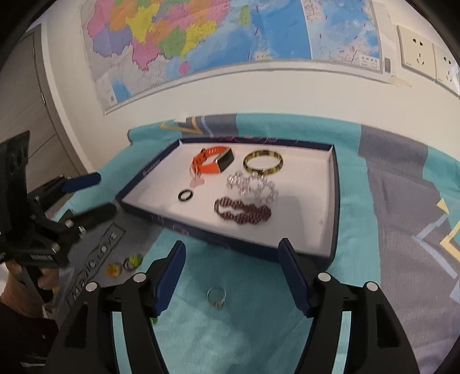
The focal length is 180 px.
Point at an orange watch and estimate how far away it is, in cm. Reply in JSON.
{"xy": [224, 158], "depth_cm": 26.8}
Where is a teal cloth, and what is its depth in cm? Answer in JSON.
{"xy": [259, 333], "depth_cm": 11.0}
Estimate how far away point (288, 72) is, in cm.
24.7
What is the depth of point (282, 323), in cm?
11.2
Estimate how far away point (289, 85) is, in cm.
26.4
